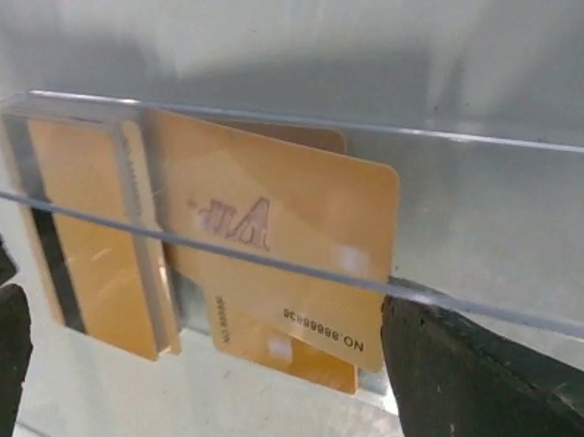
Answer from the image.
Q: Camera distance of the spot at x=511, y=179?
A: About 14.7 centimeters
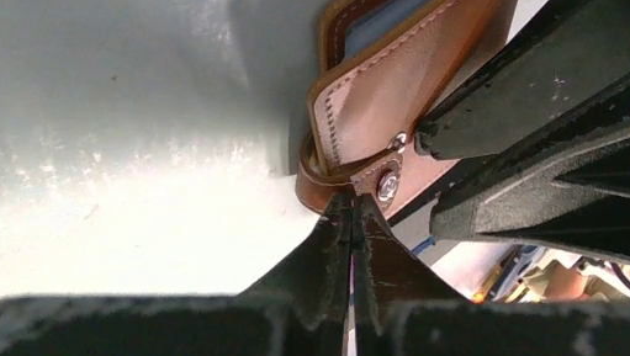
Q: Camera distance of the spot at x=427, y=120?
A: About 15.5 centimeters
